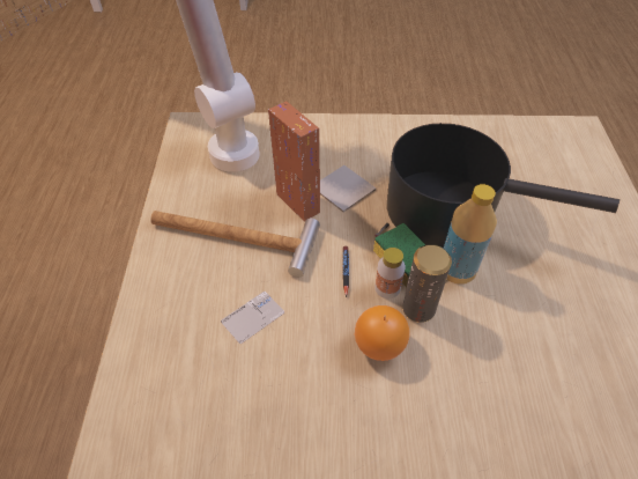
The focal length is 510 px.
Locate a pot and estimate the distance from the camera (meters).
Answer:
(454,177), 0.993 meters

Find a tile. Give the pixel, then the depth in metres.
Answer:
(345,188), 0.975 metres

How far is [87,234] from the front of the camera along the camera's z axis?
212.6 centimetres

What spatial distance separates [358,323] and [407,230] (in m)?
0.215

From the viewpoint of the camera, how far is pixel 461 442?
0.668 meters

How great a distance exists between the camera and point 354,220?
36.55 inches

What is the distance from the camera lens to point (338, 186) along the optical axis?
0.977 metres

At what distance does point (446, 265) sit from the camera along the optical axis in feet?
2.275

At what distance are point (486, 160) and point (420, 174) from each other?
0.131 meters

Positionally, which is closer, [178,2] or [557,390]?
[557,390]

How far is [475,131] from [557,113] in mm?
2024

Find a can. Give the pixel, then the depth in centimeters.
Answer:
[425, 282], 70.6 centimeters

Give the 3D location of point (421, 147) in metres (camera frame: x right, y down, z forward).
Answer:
(0.192, -0.170, 0.954)

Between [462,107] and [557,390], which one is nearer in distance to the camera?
[557,390]

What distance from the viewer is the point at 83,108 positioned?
2.659 m

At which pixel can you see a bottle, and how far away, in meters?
(470, 235), 0.744 meters

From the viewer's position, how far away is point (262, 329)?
0.786 meters

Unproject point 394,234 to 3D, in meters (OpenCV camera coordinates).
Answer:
(0.129, -0.009, 0.860)

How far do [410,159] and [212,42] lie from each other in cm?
39.8

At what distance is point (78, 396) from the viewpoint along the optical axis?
5.511ft
